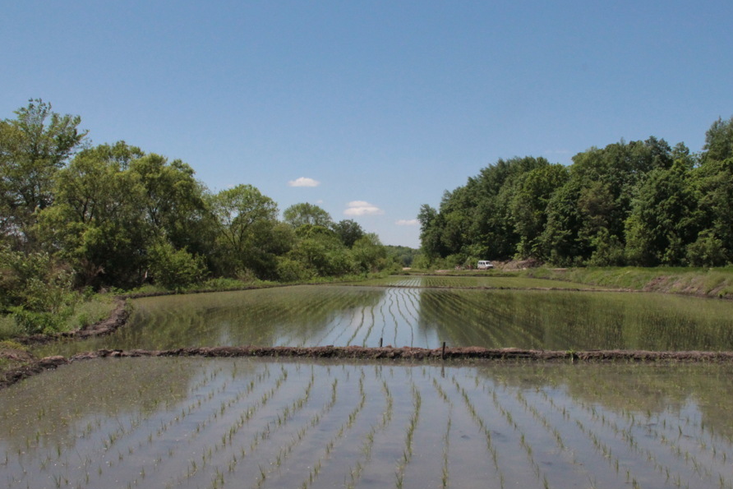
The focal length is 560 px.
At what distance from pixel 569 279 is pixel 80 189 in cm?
3934

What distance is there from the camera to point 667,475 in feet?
19.3

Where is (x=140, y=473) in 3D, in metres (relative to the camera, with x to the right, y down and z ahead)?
(-2.40, 2.44, 6.12)

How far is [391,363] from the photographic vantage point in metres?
12.7

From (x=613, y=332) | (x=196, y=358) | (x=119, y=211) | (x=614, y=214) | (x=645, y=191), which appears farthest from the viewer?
(x=614, y=214)

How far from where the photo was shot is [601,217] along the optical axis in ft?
191

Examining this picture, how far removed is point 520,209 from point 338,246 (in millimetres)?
24868

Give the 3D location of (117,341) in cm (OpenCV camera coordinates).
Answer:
(-687, 270, 1599)

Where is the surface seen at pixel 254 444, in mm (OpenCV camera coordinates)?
(-1383, 2480, 7068)

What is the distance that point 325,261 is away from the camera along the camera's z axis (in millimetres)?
58578

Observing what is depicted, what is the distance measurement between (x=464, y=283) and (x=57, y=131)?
106ft

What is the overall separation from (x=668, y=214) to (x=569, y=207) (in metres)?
15.7

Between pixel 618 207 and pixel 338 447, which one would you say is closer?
pixel 338 447

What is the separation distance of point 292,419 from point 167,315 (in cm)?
1622

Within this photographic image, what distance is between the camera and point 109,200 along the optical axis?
38.1 meters

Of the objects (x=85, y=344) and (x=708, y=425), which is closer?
(x=708, y=425)

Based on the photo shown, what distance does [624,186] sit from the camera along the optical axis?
59144 mm

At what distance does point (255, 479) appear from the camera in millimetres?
5914

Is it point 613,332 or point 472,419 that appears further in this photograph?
point 613,332

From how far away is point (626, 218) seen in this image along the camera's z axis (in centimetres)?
5817

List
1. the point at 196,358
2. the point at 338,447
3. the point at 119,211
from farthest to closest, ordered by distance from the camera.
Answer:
the point at 119,211 > the point at 196,358 > the point at 338,447

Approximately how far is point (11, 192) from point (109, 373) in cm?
2819

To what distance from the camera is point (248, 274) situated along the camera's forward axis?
47.7 m
